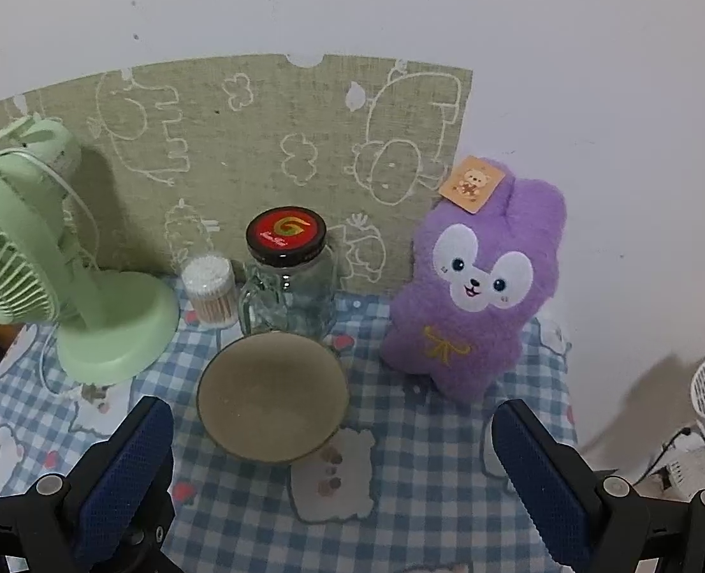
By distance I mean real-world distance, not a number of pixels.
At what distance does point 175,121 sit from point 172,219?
0.128 metres

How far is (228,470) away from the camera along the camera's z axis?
1.048 ft

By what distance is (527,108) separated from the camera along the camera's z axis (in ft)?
0.961

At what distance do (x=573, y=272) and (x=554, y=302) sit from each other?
0.052 m

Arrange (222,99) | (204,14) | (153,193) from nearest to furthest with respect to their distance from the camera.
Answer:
(204,14)
(222,99)
(153,193)

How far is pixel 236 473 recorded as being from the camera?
12.53 inches

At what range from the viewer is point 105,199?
1.339ft

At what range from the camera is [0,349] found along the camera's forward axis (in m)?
0.719

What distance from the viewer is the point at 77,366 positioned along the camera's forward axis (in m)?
0.364

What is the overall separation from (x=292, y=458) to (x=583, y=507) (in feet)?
0.779

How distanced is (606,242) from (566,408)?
18.9 cm

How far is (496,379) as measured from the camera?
0.397 metres

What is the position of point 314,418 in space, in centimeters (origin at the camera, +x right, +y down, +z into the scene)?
(-3.2, 11.3, 32.5)

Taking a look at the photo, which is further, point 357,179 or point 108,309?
point 108,309

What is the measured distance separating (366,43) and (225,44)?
0.121 metres

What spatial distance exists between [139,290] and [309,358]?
0.834 ft

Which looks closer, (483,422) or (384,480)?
(384,480)

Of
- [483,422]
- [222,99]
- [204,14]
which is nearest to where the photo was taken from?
[204,14]

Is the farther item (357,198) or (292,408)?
(357,198)

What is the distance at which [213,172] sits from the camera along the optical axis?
1.229 ft

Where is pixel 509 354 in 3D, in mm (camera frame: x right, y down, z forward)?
(147, 63, 343)

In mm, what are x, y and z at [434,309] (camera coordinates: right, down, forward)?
(72, 20, 340)

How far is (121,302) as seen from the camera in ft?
1.389
